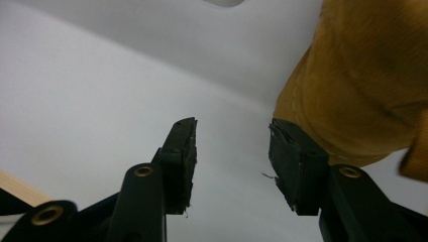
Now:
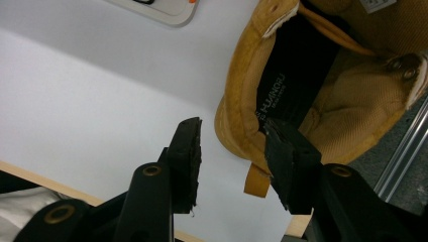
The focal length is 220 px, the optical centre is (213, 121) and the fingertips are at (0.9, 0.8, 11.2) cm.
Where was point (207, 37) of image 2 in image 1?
[264, 17]
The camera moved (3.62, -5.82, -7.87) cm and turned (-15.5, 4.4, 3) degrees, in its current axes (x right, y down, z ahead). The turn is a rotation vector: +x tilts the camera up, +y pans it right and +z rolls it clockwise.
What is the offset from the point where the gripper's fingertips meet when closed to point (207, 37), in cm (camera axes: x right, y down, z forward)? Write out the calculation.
Same point in image 1: (264, 17)
Lens distortion: small
Corrected for the turn = (264, 17) rotated by (15.5, -4.4, -3) degrees = (246, -69)
Disparity in y = -69 - 37 = -106 px
Pixels from centre = -69 - 121 = -190 px
Depth = (focal length · move down - pixels from centre · move ahead) / disparity = (220 · (-5.82) - (-190) · (-7.87)) / (-106) = (-1280.4 - 1495.3) / (-106) = -2775.7 / (-106) = 26.2 cm
Right of the camera = (x - centre x) · depth / focal length = (207 - 213) · 26.2 / 220 = -0.7 cm
Down from the camera = (y - centre y) · depth / focal length = (37 - 121) · 26.2 / 220 = -10.0 cm
From the fingertips = (right, down, depth) - fingertips = (-0.7, -10.0, 26.2) - (0.9, 0.8, 11.2) = (-1.6, -10.8, 15.0) cm
Would closing now pinch that exact spot? no
